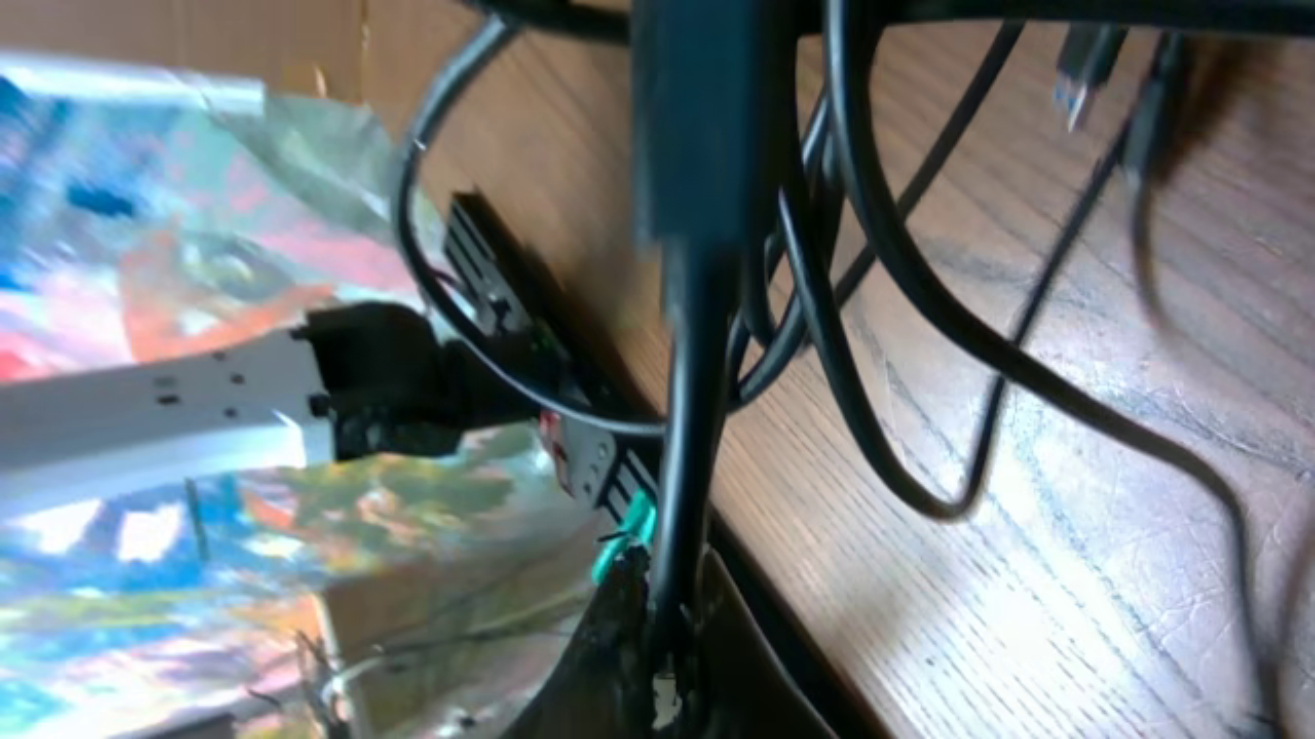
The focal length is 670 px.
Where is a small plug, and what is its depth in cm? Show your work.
Pixel: (1094, 40)
Opposite edges: (1059, 64), (1105, 82)
Apparent size = sqrt((1105 - 1059)^2 + (82 - 64)^2) = 49 px
Physical size ≈ 1.4 cm
Distance = focal length * physical size / apparent size = 670 * 1.4 / 49 = 19.1 cm
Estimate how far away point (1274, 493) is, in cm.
17.9
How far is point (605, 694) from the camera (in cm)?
6.3
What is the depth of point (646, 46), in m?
0.061
